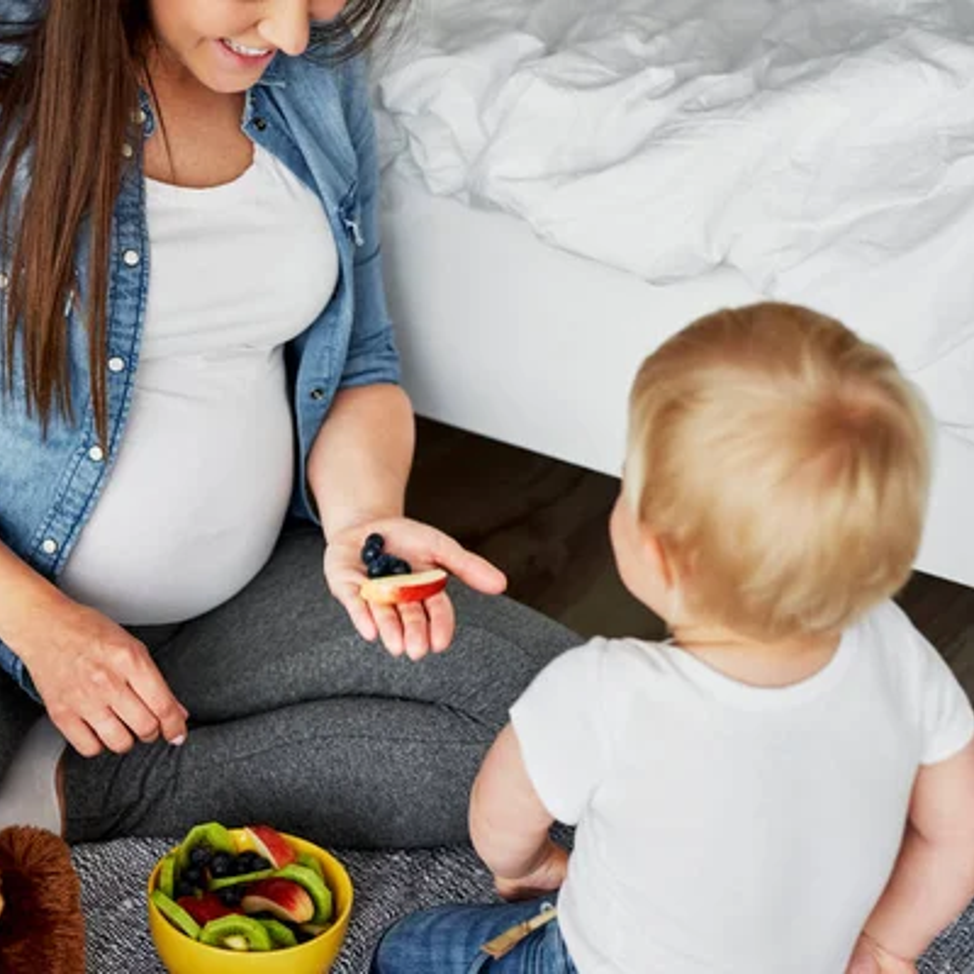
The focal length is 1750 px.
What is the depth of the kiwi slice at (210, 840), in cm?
132.1
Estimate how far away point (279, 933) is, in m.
1.25
